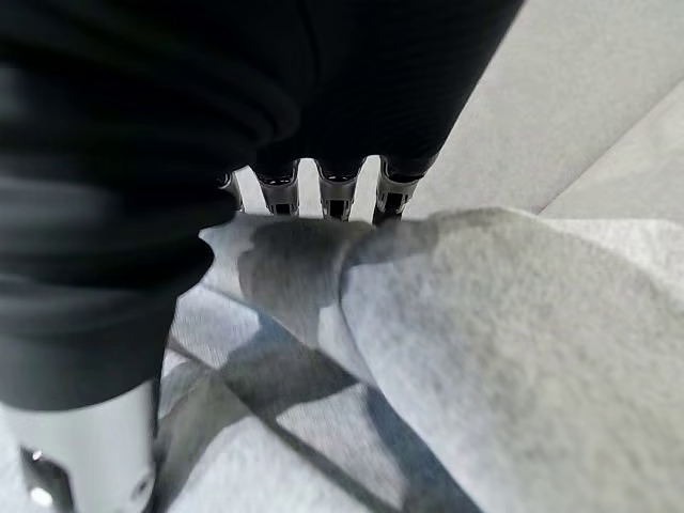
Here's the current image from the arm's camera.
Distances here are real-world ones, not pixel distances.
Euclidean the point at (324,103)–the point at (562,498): 95 mm.
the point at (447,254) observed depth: 90 mm.
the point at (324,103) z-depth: 73 mm.
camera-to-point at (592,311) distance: 78 mm.
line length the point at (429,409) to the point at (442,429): 5 mm.
